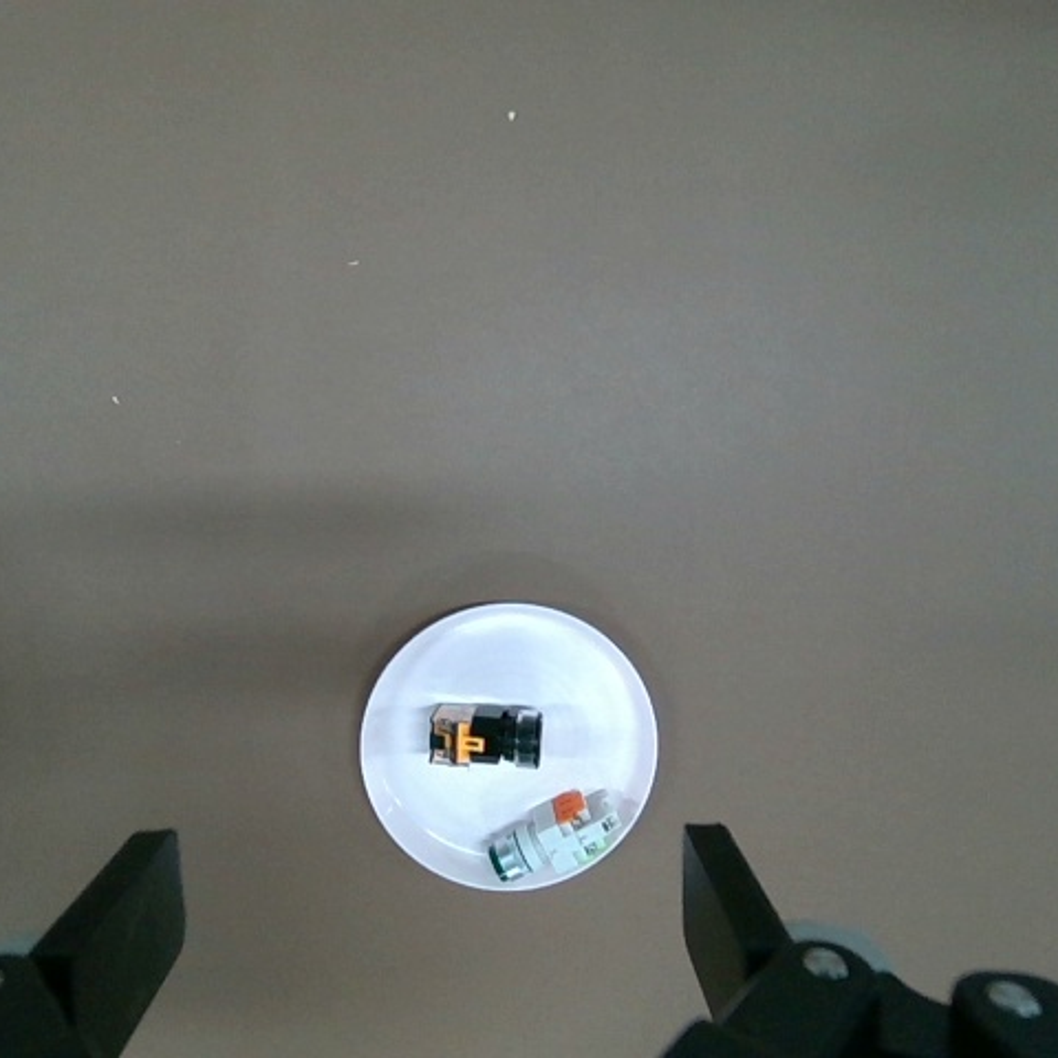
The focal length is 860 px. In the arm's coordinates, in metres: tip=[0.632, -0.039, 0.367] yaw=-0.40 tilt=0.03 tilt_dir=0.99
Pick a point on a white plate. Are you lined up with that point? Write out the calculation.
White plate: pixel (499, 651)
Where the gripper would land: (461, 577)
Error right in the image ≈ 0.023 m
Error up in the image ≈ -0.047 m
Image right, in the arm's axes = (cos(yaw), sin(yaw)) = (cos(-0.40), sin(-0.40)) = (0.921, -0.389)
Image up, in the arm's axes = (-sin(yaw), cos(yaw)) = (0.389, 0.921)
Move = error right * image right + error up * image up = 0.023 * (0.921, -0.389) + (-0.047) * (0.389, 0.921) = (0.003, -0.052) m
New position = tip + move = (0.632, -0.039) + (0.003, -0.052) = (0.635, -0.091) m
Length of the move = sqrt(0.003^2 + (-0.052)^2) = 0.052 m
Lined up (within 0.02 m)? 0.052 >= 0.02, so no
